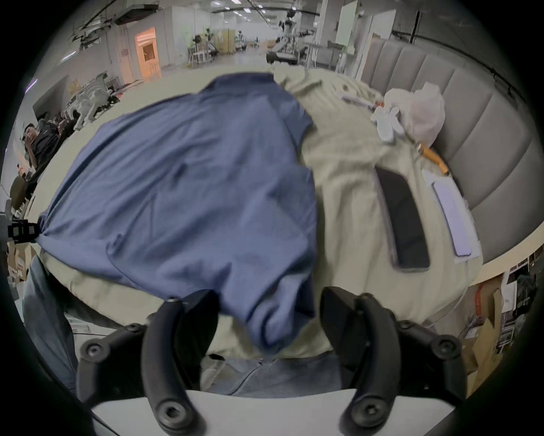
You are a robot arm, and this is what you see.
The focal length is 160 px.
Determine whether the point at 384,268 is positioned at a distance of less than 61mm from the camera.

no

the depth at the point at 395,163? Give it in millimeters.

roughly 235mm

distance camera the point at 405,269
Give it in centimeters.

roughly 14.3cm

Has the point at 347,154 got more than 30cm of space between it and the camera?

no

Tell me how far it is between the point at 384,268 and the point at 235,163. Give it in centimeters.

roughly 22.1cm

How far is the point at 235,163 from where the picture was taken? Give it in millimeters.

roughly 195mm

